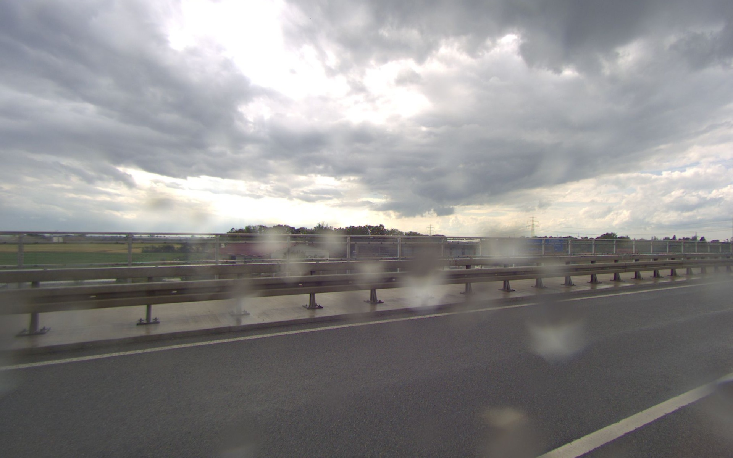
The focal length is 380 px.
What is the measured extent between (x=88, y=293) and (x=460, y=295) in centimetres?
682

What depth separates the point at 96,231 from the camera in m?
7.99

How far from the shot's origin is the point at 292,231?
1011 cm

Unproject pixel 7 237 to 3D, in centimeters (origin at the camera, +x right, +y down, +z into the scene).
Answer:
(-702, 12, 729)

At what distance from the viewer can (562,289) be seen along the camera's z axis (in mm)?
9675

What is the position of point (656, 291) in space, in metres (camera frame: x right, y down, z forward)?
(7.67, 1.52, 10.05)

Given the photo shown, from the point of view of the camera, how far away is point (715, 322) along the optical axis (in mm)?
6527

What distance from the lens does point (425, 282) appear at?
8.04 metres

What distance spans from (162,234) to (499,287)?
326 inches

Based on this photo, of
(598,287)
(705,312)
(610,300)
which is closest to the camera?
(705,312)

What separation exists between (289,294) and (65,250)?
182 inches

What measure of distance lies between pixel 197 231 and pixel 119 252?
63.8 inches

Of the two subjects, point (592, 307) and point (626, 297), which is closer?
point (592, 307)

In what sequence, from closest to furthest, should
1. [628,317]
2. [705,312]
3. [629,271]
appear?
1. [628,317]
2. [705,312]
3. [629,271]

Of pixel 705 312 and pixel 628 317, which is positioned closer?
pixel 628 317

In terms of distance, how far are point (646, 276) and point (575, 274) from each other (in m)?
2.43

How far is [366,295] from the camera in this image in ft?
26.2

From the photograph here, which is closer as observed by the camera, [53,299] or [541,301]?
[53,299]

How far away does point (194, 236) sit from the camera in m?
9.04

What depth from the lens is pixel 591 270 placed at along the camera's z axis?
1127 centimetres

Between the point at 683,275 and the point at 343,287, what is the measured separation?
13.0 metres

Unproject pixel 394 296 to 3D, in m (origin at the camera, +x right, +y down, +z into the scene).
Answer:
(0.54, 1.32, 7.96)

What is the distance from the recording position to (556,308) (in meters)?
7.56
